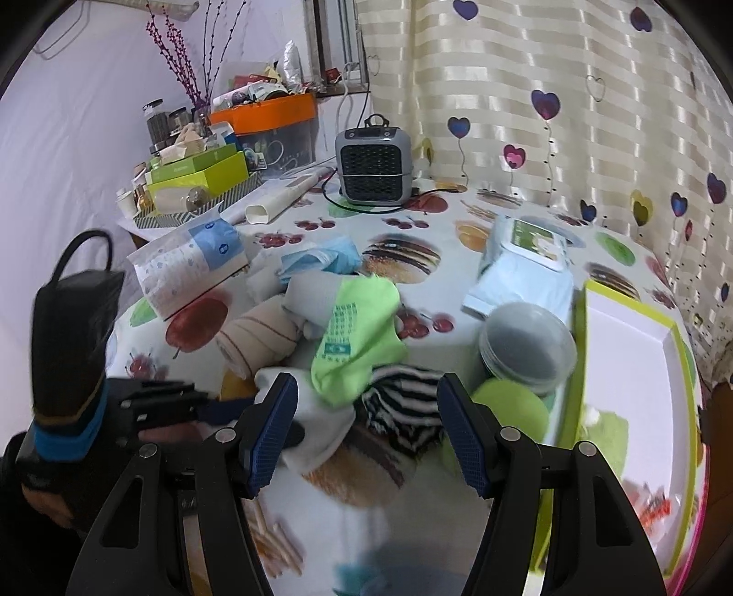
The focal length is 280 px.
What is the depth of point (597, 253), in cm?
33.1
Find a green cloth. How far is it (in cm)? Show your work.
Position in the image: (360, 340)
Endpoints: (342, 405), (388, 279)
Size in the image = sqrt((388 - 342)^2 + (405 - 279)^2) = 134 px
Physical size ≈ 9.0 cm
Distance from the camera = focal length * physical size / size in the image = 280 * 9.0 / 134 = 18.8 cm
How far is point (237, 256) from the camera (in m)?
0.333
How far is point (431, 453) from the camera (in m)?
0.170
